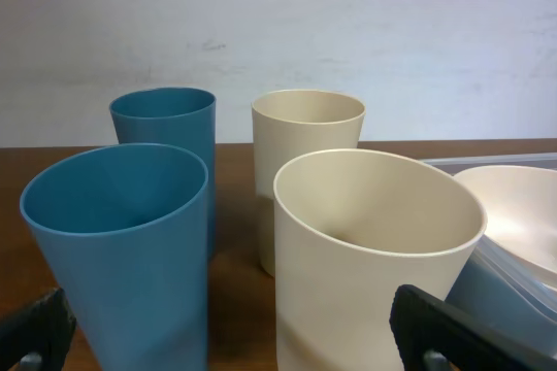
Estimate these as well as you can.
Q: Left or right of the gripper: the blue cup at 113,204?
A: left
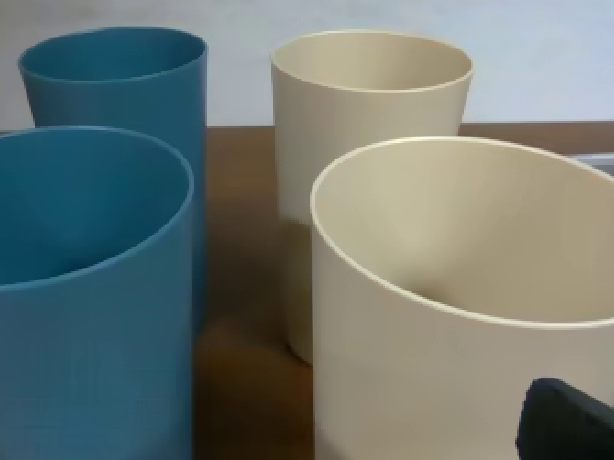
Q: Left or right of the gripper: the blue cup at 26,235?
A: left
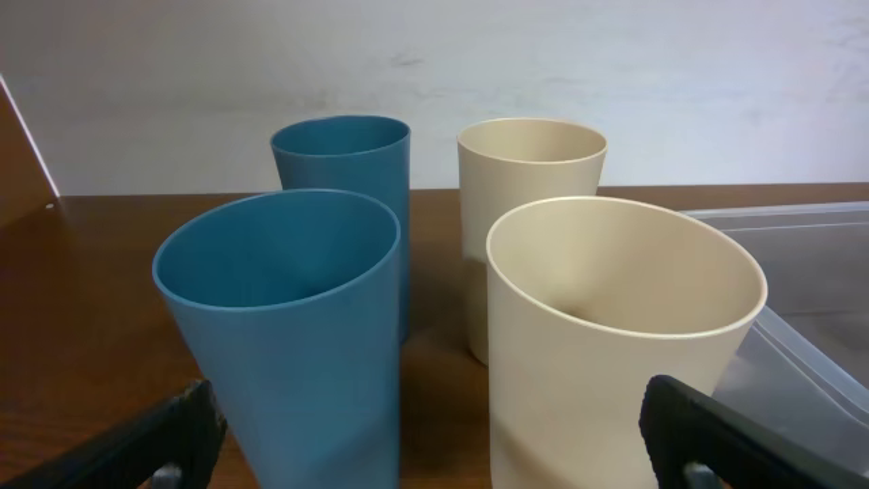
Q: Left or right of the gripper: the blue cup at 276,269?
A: left
